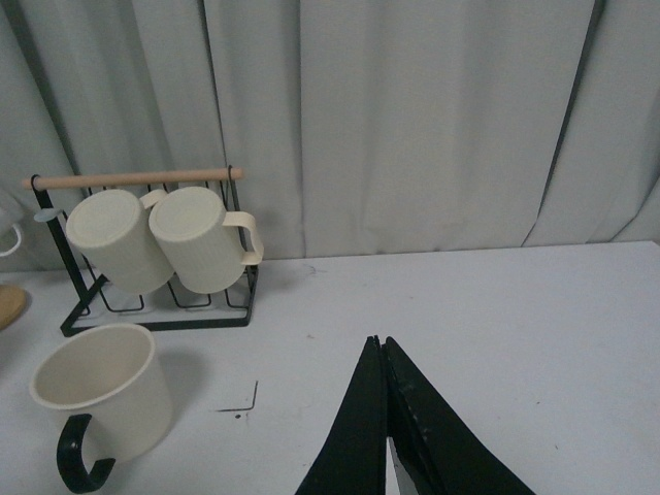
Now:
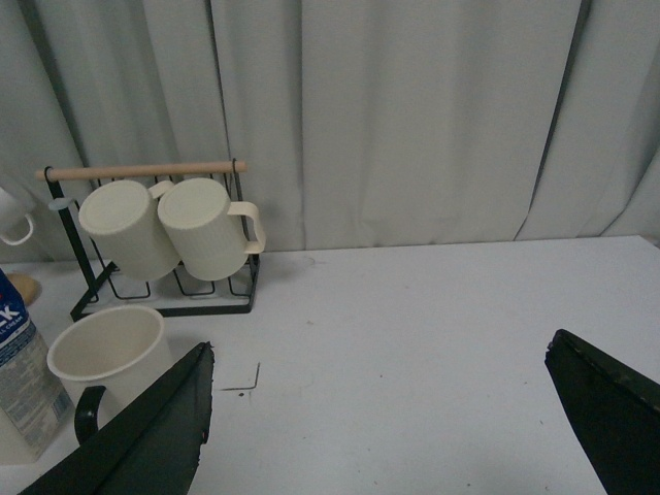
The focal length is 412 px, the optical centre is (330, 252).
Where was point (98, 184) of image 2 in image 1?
[89, 192]
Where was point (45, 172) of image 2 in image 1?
[32, 181]
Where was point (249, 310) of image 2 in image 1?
[246, 324]
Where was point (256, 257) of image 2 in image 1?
[254, 267]
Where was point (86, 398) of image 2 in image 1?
[69, 428]
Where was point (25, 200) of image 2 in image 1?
[12, 209]
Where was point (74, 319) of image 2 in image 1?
[64, 333]
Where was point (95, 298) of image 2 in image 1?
[86, 311]
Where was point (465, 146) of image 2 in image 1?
[472, 151]
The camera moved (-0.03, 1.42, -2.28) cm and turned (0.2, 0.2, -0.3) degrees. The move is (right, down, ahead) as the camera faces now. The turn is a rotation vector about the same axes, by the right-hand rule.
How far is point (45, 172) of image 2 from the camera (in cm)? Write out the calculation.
In image 1: (32, 181)
Lens distortion: small
With the camera's turn undone = (32, 181) rotated by (-0.2, -0.2, 0.3) degrees = (30, 181)
Disparity in x = 30 - 45 = -15 px
Pixels from centre = 30 - 330 = -300 px
Depth = (focal length · move right - pixels from centre · move ahead) / disparity = (412 · (-0.03) - (-300) · (-2.28)) / (-15) = (-12.36 - 684) / (-15) = -696.36 / (-15) = 46.4 cm
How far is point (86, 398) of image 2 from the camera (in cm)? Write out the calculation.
In image 1: (69, 428)
Lens distortion: small
With the camera's turn undone = (69, 428) rotated by (-0.2, -0.2, 0.3) degrees = (66, 429)
Disparity in y = 429 - 398 = 31 px
Pixels from centre = 429 - 252 = 177 px
Depth = (focal length · move down - pixels from centre · move ahead) / disparity = (412 · 1.42 - 177 · (-2.28)) / 31 = (585.04 - (-403.56)) / 31 = 988.6 / 31 = 31.9 cm
